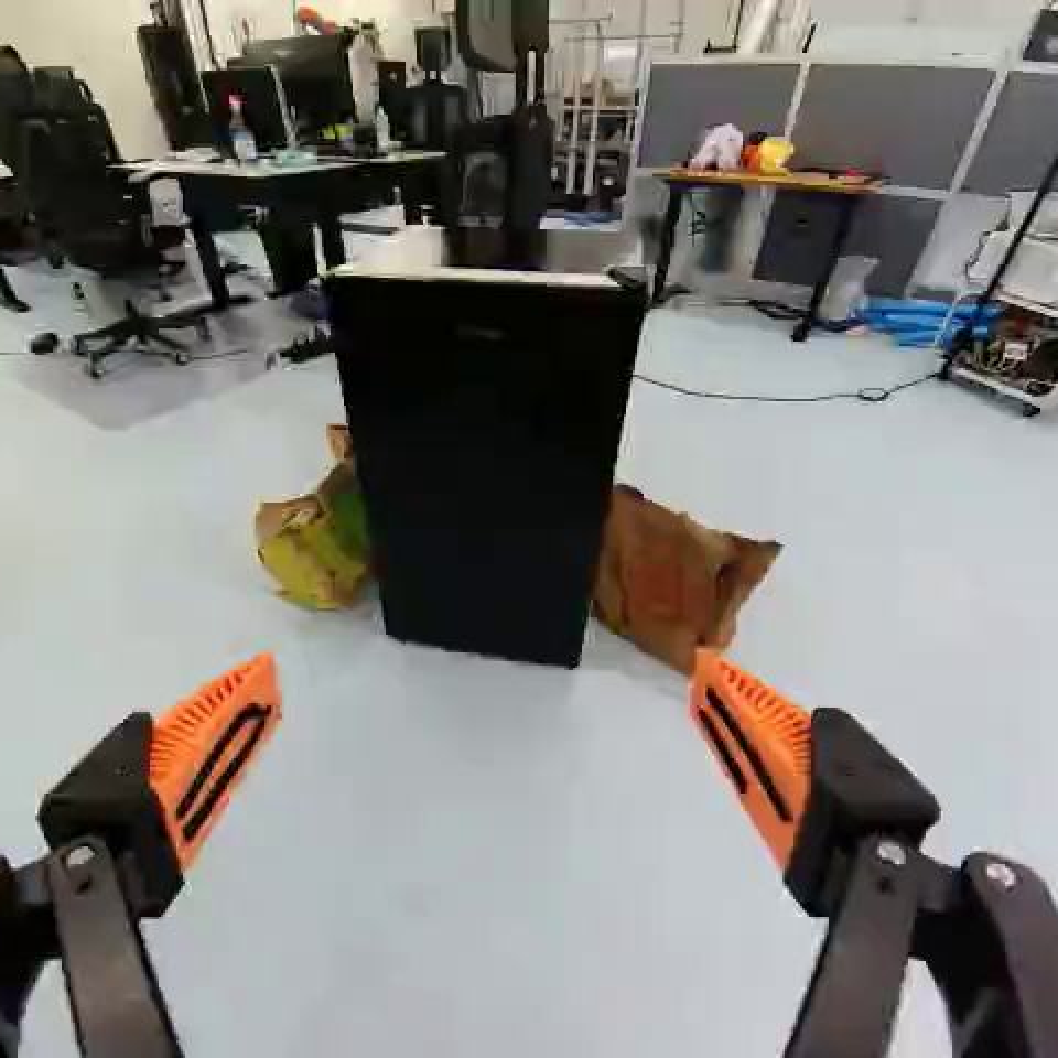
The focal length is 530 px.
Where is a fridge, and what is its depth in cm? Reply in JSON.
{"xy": [488, 463], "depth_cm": 87.4}
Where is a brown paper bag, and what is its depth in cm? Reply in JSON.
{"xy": [679, 578], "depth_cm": 113.3}
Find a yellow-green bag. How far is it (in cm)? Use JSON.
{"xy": [314, 541], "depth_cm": 124.2}
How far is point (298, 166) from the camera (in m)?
1.98
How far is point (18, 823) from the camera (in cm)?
91.5
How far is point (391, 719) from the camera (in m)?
1.07
